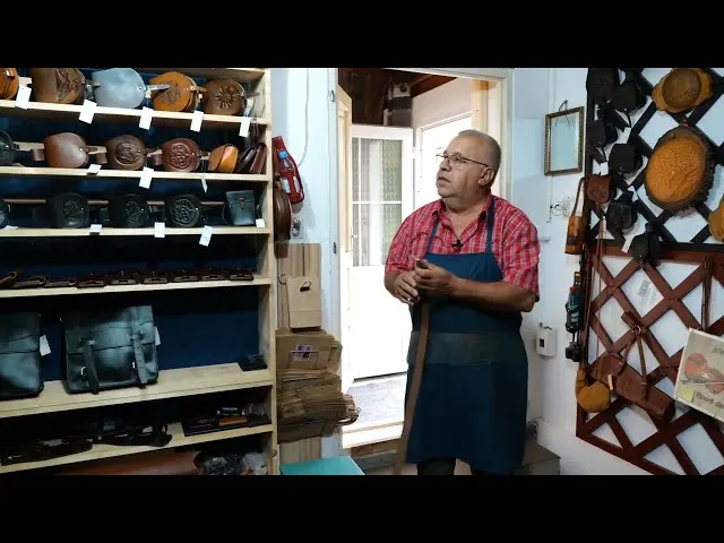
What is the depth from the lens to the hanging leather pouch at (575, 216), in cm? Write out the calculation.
Edges: (582, 177), (573, 254)
True span across the view ≈ 38.5 cm
Span in pixels = √((582 − 573)² + (254 − 177)²) = 78 px
Focal length ≈ 510 px
Distance from the camera = focal length × true span ÷ span in pixels = 510 × 38.5 ÷ 78 = 251.7 cm
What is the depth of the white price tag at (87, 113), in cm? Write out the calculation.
Edges: (91, 100), (84, 122)
True span across the view ≈ 8.1 cm
Span in pixels = √((91 − 84)² + (122 − 100)²) = 23 px
Distance from the camera = focal length × true span ÷ span in pixels = 510 × 8.1 ÷ 23 = 179.6 cm
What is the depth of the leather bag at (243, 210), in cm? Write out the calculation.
Edges: (241, 190), (241, 226)
True span across the view ≈ 14.8 cm
Span in pixels = 226 − 190 = 36 px
Distance from the camera = focal length × true span ÷ span in pixels = 510 × 14.8 ÷ 36 = 209.7 cm
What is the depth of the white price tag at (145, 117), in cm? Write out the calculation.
Edges: (148, 107), (143, 129)
True span across the view ≈ 8.2 cm
Span in pixels = √((148 − 143)² + (129 − 107)²) = 23 px
Distance from the camera = focal length × true span ÷ span in pixels = 510 × 8.2 ÷ 23 = 181.8 cm
